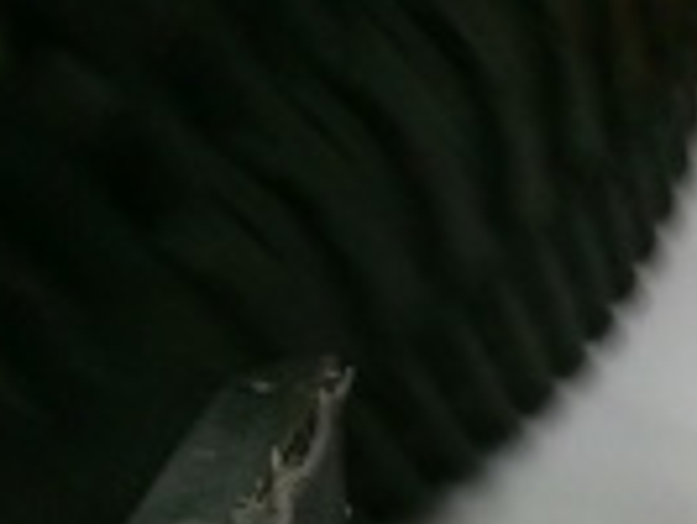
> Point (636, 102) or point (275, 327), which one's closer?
point (275, 327)
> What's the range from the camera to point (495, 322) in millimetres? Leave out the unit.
147
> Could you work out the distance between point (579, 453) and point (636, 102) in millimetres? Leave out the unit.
51
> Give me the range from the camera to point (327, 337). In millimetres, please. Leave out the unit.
127
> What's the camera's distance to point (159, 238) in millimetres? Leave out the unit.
109
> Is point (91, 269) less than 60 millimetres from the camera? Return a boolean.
false
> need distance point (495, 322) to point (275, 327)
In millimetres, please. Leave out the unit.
42
